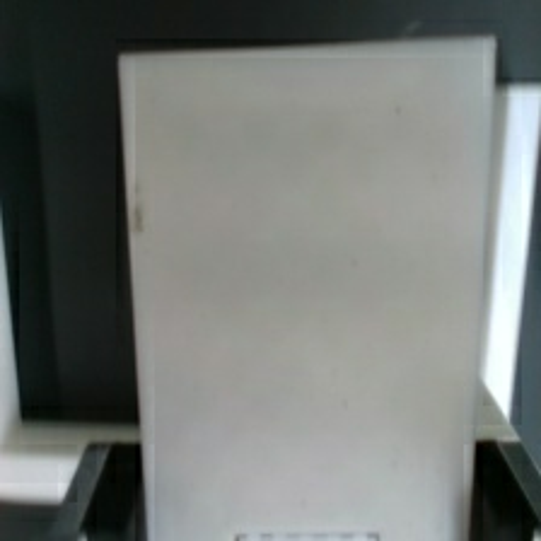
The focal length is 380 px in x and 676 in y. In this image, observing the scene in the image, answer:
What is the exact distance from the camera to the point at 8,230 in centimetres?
28.2

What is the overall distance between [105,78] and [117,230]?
0.061 meters

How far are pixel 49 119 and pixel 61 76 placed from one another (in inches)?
0.79

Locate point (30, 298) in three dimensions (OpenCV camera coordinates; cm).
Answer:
(-18.5, 1.4, 29.1)

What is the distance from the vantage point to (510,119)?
23.8cm

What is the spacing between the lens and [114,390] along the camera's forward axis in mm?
301

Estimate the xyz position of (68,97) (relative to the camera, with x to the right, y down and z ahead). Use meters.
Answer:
(-0.144, -0.066, 0.269)

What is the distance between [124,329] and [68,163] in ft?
0.258

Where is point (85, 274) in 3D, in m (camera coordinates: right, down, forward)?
(-0.142, 0.003, 0.288)

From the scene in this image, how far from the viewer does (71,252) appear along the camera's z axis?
285mm

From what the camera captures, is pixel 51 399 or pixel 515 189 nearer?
pixel 515 189

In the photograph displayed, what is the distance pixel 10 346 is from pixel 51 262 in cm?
4.8

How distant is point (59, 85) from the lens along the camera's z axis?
0.267 meters

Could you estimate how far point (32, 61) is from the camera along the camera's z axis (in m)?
0.265

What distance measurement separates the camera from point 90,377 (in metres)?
0.300

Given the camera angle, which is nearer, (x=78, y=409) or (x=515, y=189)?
(x=515, y=189)

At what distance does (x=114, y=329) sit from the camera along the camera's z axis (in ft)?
0.964

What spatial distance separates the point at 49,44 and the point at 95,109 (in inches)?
1.49

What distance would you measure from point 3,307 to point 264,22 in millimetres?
220

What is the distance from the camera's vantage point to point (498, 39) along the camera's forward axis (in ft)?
0.852
